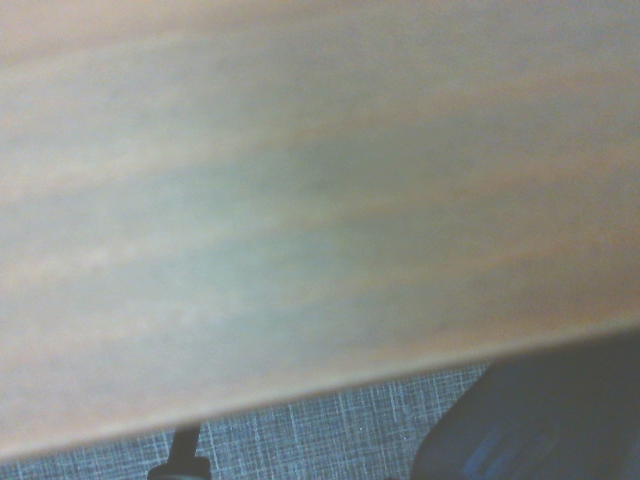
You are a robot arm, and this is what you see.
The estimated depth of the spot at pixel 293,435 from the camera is 630 millimeters.
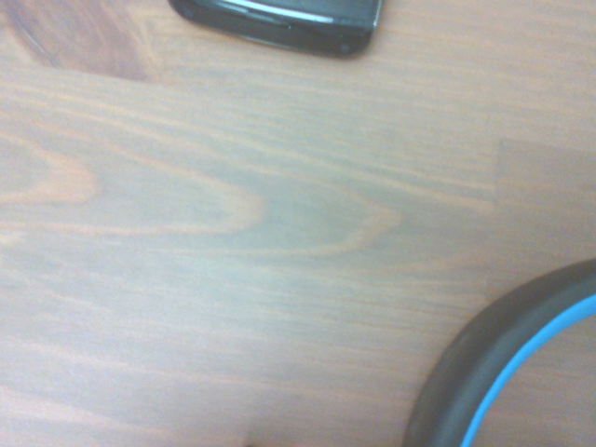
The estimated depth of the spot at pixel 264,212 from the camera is 154 millimeters.
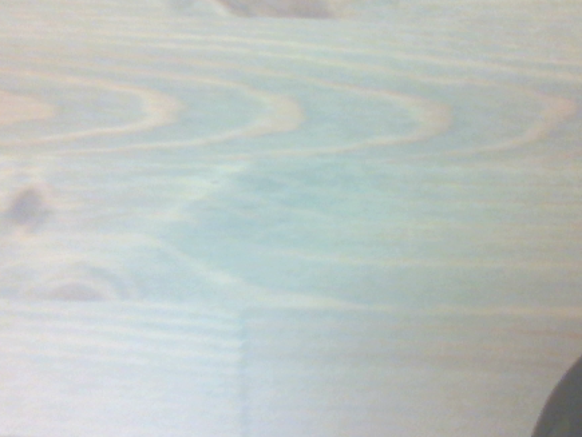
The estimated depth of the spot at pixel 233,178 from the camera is 254 millimeters.
